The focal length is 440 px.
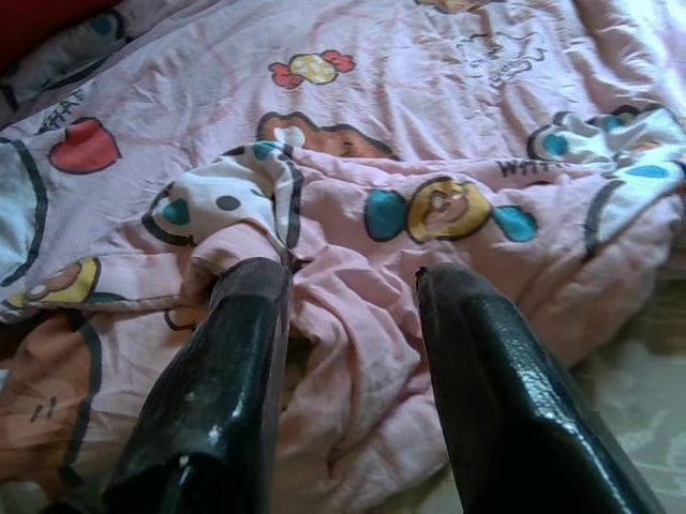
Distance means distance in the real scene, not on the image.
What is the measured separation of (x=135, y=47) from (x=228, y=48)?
0.458 feet

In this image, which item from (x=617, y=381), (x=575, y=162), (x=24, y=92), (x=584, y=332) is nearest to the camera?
(x=584, y=332)

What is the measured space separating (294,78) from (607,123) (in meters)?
0.409

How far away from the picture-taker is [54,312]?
34.2cm

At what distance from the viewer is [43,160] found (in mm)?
454

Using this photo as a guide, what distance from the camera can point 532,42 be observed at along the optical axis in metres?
0.660

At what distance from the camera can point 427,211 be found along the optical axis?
371 millimetres

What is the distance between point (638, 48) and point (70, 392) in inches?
31.61

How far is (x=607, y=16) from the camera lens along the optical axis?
0.663 metres

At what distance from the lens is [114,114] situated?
495 mm

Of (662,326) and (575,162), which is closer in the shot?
(662,326)

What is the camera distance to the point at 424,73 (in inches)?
23.91

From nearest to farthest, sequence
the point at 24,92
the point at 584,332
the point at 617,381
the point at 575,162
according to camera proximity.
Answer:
1. the point at 584,332
2. the point at 617,381
3. the point at 575,162
4. the point at 24,92

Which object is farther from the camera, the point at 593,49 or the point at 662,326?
the point at 593,49

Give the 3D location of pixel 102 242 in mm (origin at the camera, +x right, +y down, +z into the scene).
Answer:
(-213, -8, 394)

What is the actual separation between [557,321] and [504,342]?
293mm

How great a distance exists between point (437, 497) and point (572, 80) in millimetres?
568

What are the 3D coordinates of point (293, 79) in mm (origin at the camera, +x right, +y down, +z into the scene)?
(-59, -233, 586)

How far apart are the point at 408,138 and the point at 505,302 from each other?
0.474 meters

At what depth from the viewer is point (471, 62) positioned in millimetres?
630

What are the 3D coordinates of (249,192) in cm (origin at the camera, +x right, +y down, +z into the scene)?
(-7.6, -5.1, 37.7)

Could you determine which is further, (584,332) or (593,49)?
(593,49)

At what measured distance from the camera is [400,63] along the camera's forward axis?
0.619 m
